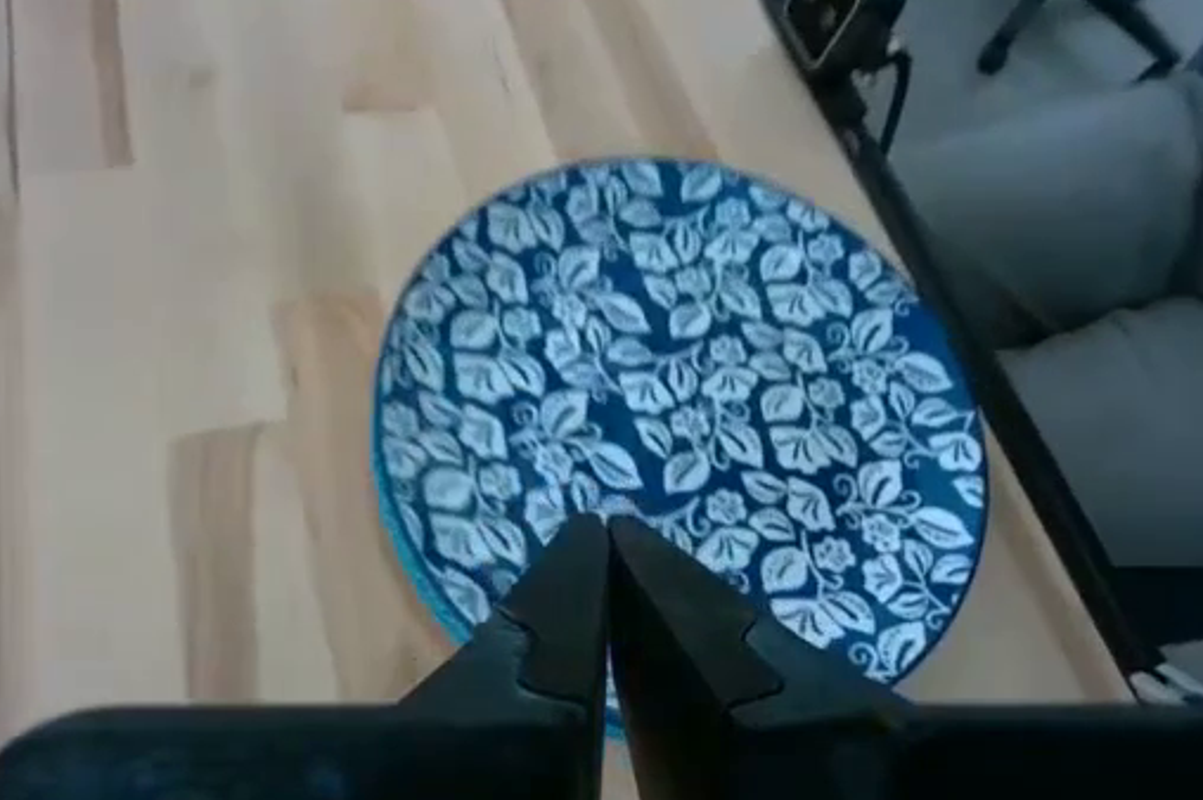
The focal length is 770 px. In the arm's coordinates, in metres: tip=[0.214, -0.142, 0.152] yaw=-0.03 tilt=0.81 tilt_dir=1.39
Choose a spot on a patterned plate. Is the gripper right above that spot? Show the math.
Patterned plate: at (664, 358)
Spot straight below the gripper: (495, 681)
Offset right in the picture: about 0.055 m
Offset up in the picture: about 0.108 m
Picture right, in the arm's axes = (cos(yaw), sin(yaw)) = (cos(-0.03), sin(-0.03)) = (1.000, -0.030)
Picture up, in the arm's axes = (-sin(yaw), cos(yaw)) = (0.030, 1.000)
Move = offset right * picture right + offset up * picture up = 0.055 * (1.000, -0.030) + 0.108 * (0.030, 1.000) = (0.058, 0.106) m
Goal = tip + move = (0.214, -0.142) + (0.058, 0.106) = (0.272, -0.036) m
Distance to move = sqrt(0.058^2 + 0.106^2) = 0.121 m
Lined up (within 0.02 m)? 0.121 >= 0.02, so no
